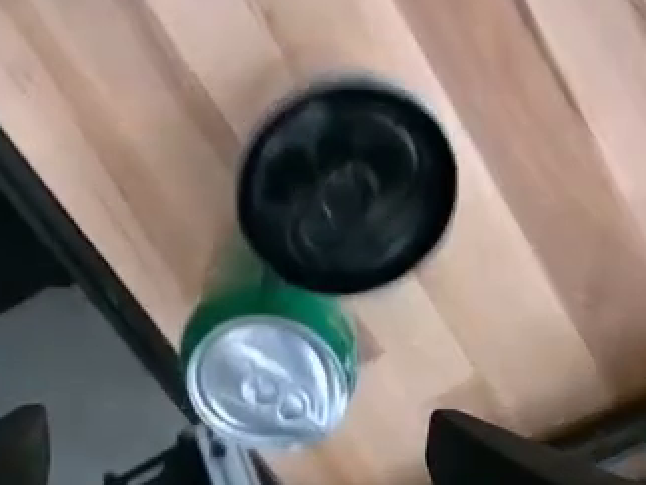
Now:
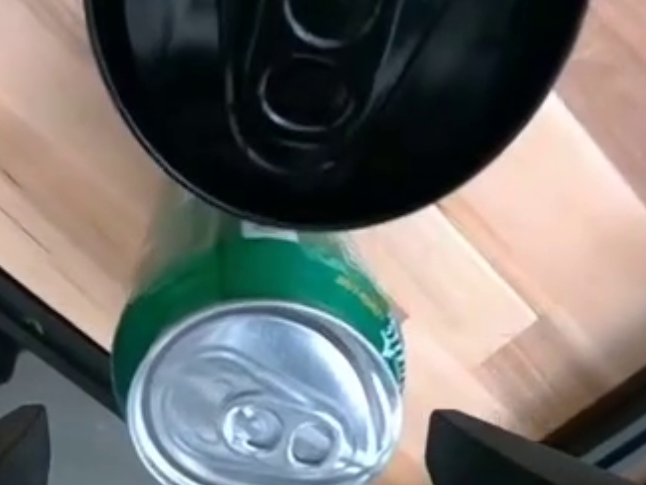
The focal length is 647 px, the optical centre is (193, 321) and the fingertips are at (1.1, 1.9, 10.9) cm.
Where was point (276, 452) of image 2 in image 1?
[270, 407]
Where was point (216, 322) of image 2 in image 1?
[251, 325]
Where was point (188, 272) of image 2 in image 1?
[241, 293]
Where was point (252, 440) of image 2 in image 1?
[257, 398]
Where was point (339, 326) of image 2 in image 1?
[322, 345]
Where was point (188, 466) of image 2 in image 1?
[215, 407]
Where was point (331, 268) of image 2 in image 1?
[326, 310]
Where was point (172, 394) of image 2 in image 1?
[216, 361]
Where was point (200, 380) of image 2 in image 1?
[235, 357]
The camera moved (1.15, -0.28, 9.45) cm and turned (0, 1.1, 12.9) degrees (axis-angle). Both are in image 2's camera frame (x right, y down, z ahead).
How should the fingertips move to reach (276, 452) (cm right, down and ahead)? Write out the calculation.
In image 1: (270, 407)
Lens distortion: small
With the camera's turn undone = (270, 407) rotated by (0, -1.1, -12.9) degrees = (275, 389)
Shift in y = 389 − 452 = -63 px
Pixels from centre = 389 − 321 = 68 px
Depth = (focal length × move down − pixels from centre × move ahead) / shift = (647 × (-0.28) − 68 × 9.45) / (-63) = (-181.16 − 642.6) / (-63) = -823.76 / (-63) = 13.1 cm
Right of the camera = (x − centre x) × depth / focal length = (276 − 193) × 13.1 / 647 = 1.7 cm
Down from the camera = (y − centre y) × depth / focal length = (452 − 321) × 13.1 / 647 = 2.7 cm
From the fingertips = (right, down, depth) − fingertips = (1.7, 2.7, 13.1) − (1.1, 1.9, 10.9) = (0.6, 0.8, 2.2) cm
Is that point where the fingertips would close? no
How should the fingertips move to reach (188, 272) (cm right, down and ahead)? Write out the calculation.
In image 1: (241, 293)
Lens distortion: small
With the camera's turn undone = (241, 293) rotated by (0, -1.1, -12.9) degrees = (221, 284)
Shift in x = 221 − 188 = 33 px
Pixels from centre = 221 − 193 = 28 px
Depth = (focal length × move right − pixels from centre × move ahead) / shift = (647 × 1.15 − 28 × 9.45) / 33 = (744.05 − 264.6) / 33 = 479.45 / 33 = 14.5 cm
Right of the camera = (x − centre x) × depth / focal length = (188 − 193) × 14.5 / 647 = -0.1 cm
Down from the camera = (y − centre y) × depth / focal length = (272 − 321) × 14.5 / 647 = -1.1 cm
From the fingertips = (right, down, depth) − fingertips = (-0.1, -1.1, 14.5) − (1.1, 1.9, 10.9) = (-1.2, -3.0, 3.6) cm
Is that point where the fingertips would close? no
